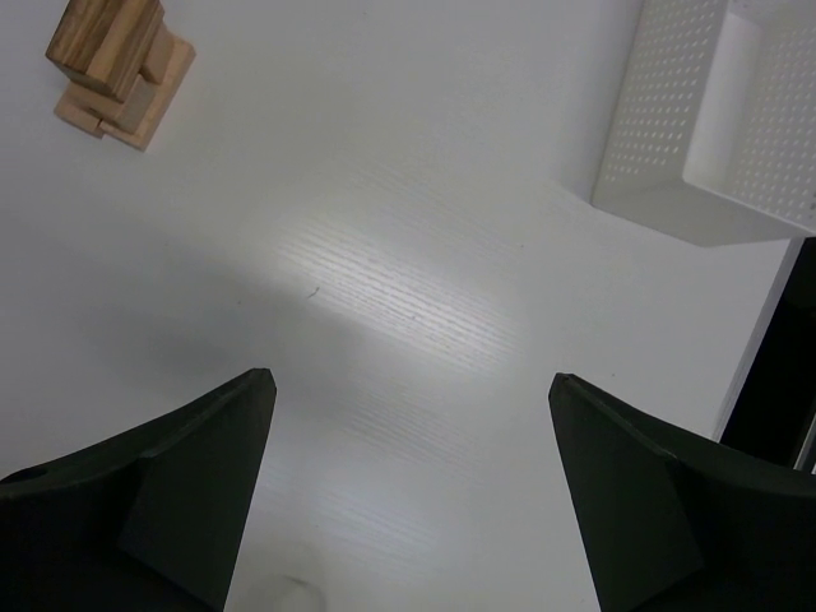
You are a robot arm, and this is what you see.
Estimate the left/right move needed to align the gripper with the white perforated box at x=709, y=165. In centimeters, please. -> right: 25.6
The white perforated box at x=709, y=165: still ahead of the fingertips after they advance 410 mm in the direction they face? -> no
